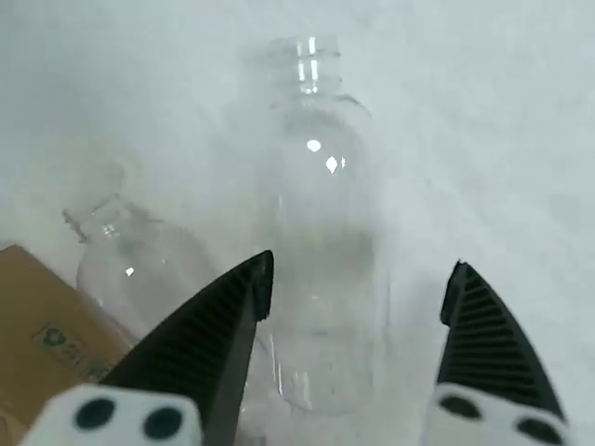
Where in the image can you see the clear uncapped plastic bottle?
(321,186)

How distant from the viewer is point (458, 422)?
7.2 centimetres

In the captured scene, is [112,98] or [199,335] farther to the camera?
[112,98]

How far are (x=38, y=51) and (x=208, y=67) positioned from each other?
6.5cm

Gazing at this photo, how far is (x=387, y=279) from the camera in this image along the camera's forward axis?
165 millimetres

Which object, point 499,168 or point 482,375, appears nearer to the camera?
point 482,375

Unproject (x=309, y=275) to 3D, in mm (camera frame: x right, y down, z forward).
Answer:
(1, 21, 169)

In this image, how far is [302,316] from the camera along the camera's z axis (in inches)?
6.91

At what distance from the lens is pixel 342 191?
156 mm

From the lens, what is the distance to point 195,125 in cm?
15.4

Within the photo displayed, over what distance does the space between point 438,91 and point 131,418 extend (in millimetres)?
127

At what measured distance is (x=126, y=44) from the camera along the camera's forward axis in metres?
0.15

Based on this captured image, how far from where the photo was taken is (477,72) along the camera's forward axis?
137 millimetres

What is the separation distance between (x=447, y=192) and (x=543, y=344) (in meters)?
0.07

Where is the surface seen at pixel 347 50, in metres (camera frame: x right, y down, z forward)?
(0.014, -0.057, 0.139)

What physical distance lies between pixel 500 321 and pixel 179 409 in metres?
0.08

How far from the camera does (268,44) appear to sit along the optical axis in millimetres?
143
